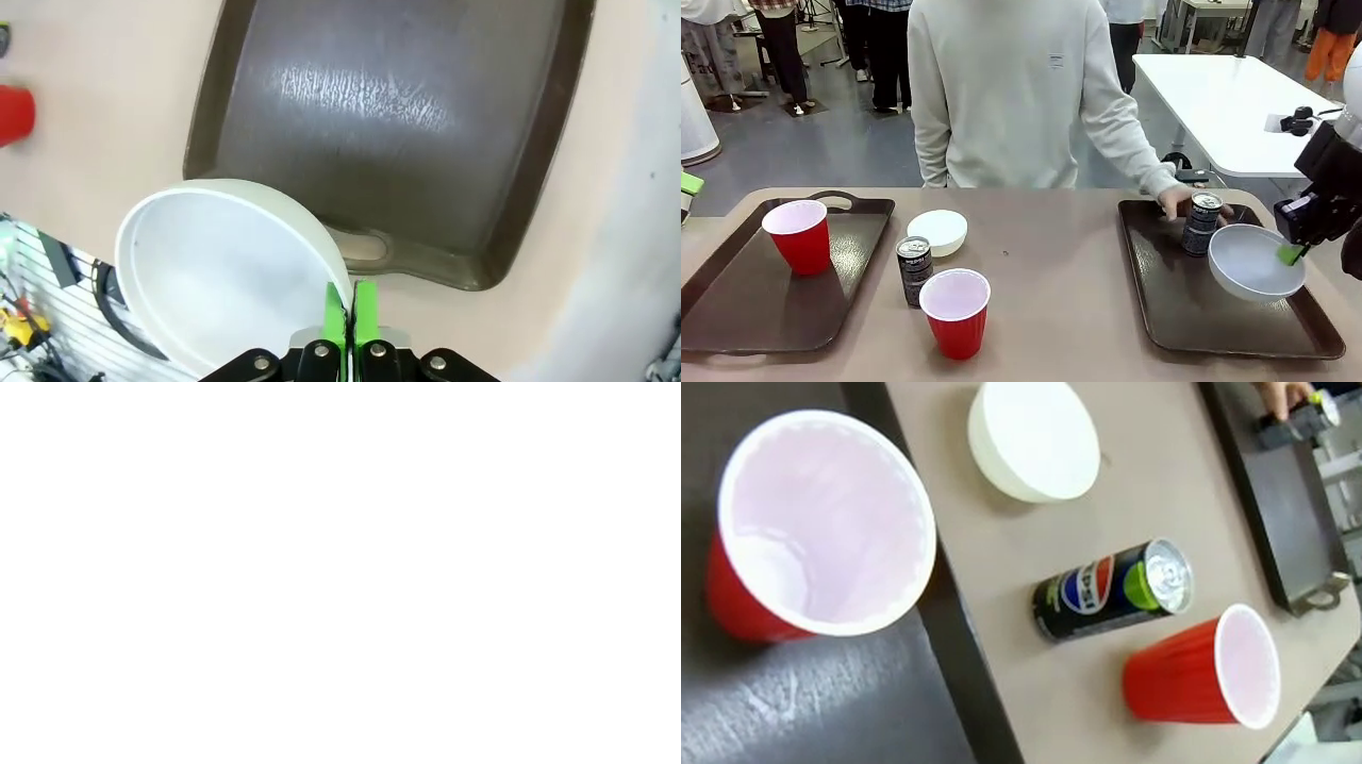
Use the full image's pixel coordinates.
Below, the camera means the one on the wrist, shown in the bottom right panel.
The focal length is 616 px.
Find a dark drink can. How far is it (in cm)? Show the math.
Location: (1111, 586)
Edge pixels: (1103, 559), (1120, 627)
Apparent span = √((1120 - 1103)² + (627 - 559)²) = 70 px
Physical span ≈ 4.8 cm
Distance = focal length · physical span / apparent span = 616 · 4.8 / 70 = 42.2 cm
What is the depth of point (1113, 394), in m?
0.607
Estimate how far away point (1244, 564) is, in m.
0.716
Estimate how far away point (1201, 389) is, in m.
0.734
